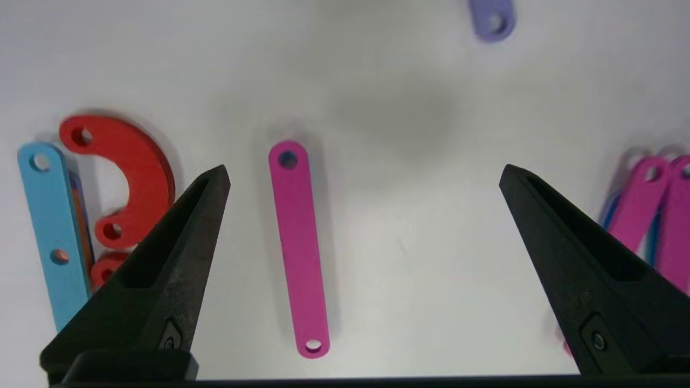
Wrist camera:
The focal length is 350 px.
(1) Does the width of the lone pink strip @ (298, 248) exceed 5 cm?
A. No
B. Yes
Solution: A
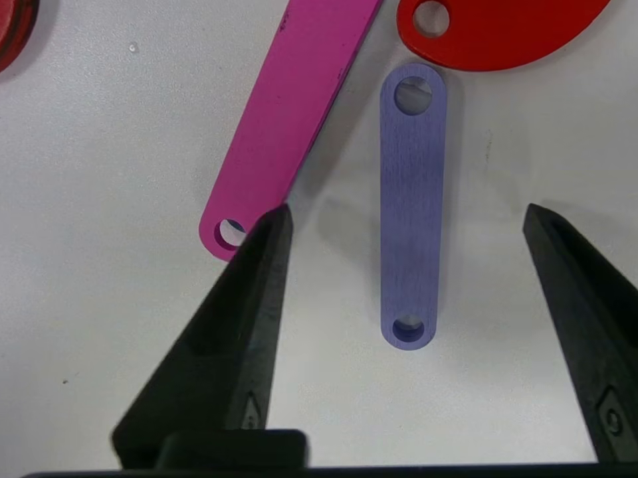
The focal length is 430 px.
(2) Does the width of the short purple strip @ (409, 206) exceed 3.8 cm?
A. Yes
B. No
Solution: B
